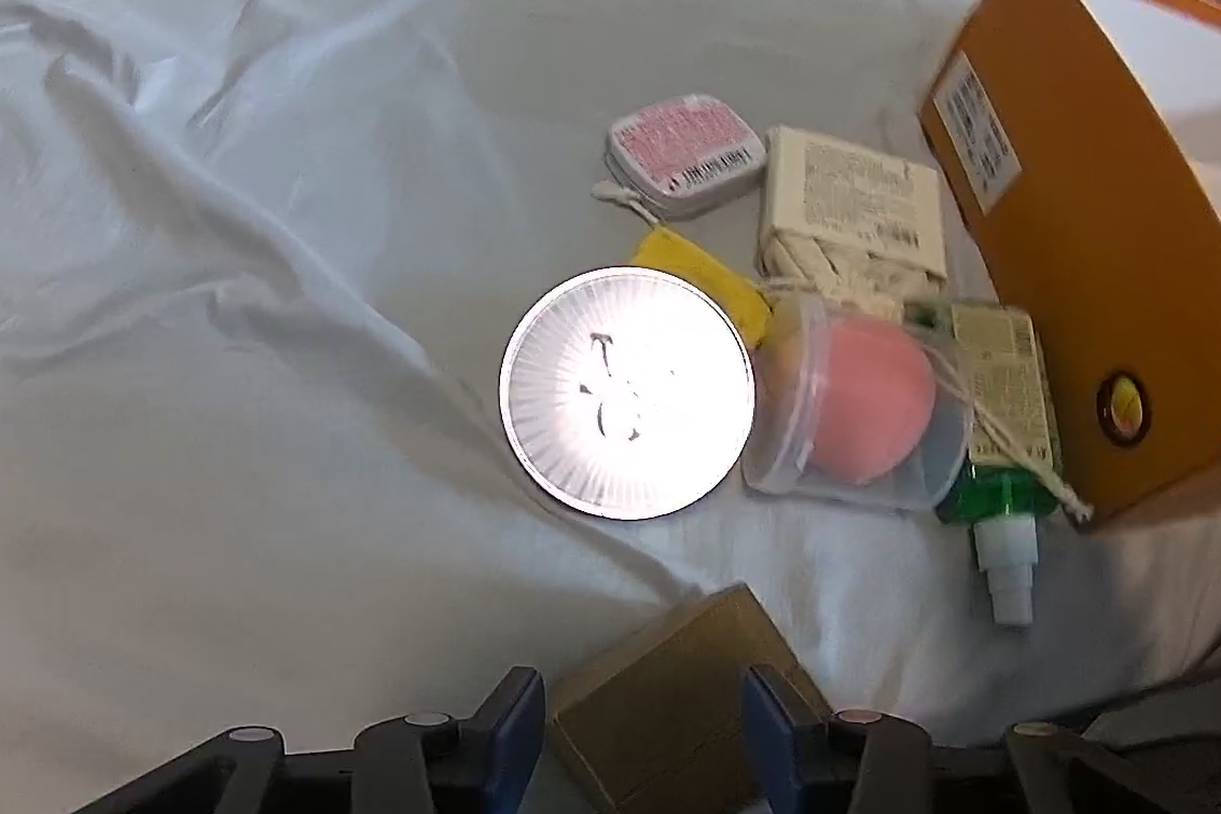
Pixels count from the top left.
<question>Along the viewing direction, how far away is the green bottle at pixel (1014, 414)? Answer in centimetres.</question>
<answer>about 26 cm</answer>
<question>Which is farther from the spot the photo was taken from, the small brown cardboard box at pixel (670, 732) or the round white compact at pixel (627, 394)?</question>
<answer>the round white compact</answer>
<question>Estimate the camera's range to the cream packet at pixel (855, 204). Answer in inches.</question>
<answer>about 11 in</answer>
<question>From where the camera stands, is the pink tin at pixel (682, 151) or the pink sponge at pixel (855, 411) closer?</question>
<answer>the pink sponge</answer>
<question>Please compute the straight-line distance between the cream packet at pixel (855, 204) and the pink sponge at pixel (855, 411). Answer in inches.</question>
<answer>about 4 in</answer>
